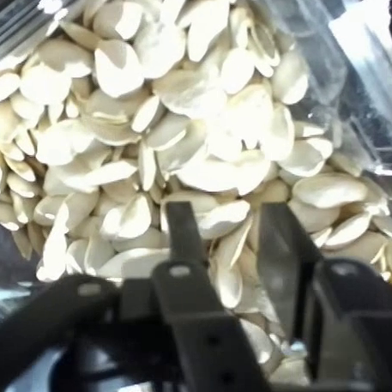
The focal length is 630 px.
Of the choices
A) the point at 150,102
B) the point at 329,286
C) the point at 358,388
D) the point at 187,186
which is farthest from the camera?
the point at 187,186

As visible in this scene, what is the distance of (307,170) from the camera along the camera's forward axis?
0.678ft

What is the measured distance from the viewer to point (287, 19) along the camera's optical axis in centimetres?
17.7

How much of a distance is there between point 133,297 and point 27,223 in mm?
88

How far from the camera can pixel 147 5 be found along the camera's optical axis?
16.9 centimetres

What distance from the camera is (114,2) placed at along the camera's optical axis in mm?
167

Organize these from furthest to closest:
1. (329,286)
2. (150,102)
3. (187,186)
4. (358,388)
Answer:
1. (187,186)
2. (150,102)
3. (329,286)
4. (358,388)

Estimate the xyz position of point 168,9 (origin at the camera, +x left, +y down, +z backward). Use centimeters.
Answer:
(0.8, -5.1, -17.1)

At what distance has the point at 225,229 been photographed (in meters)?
0.21

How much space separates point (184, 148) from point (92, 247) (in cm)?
6.2

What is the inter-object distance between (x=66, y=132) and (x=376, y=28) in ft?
0.41

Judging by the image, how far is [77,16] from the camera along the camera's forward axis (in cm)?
16.9

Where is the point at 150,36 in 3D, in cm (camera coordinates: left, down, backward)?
(1.3, -4.4, -17.3)

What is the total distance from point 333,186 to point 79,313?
0.12 meters

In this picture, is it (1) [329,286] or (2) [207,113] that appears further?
(2) [207,113]

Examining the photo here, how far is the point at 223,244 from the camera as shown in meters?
0.21

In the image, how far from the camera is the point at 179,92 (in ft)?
0.59

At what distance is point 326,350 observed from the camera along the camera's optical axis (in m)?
0.13

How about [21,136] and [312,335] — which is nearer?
[312,335]

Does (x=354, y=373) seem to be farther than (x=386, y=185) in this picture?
No

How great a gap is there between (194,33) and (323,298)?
8.5 centimetres

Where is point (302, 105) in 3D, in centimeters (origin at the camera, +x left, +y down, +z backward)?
(-3.2, -2.8, -19.7)

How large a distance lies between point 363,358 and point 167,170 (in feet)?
0.33
